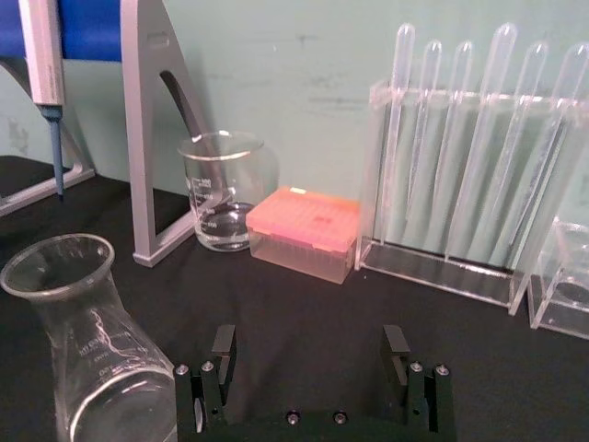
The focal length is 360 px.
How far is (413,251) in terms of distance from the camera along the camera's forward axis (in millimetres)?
413

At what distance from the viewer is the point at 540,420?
9.59 inches

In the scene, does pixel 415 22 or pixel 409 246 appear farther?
pixel 409 246

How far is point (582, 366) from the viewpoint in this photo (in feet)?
0.917

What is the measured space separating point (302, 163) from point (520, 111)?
9.01 inches

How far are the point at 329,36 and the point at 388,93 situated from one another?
9.5cm

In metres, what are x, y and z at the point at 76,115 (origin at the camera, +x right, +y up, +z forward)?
(-0.351, 0.173, 0.586)

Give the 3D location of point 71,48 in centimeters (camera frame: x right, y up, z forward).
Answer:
(-22.8, 17.9, 37.0)

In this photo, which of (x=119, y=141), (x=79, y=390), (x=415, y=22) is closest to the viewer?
(x=79, y=390)

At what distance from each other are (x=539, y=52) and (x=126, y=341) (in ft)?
1.178

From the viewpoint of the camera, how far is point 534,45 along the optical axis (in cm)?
28.3

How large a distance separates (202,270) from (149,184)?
0.106 meters

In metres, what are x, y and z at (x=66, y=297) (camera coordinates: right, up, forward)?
(-0.095, -0.032, 0.151)

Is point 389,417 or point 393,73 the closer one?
point 389,417

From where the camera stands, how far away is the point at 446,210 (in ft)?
1.265

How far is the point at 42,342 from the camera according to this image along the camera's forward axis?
30.9 cm

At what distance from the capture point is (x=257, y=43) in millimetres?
393

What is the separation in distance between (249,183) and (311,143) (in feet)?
0.292

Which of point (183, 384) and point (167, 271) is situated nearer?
point (183, 384)

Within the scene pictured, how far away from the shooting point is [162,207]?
52.1 cm

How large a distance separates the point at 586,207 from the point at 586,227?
21mm

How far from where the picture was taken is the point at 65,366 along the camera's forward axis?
6.60 inches

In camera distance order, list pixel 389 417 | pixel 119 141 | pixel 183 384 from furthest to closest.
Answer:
pixel 119 141, pixel 389 417, pixel 183 384
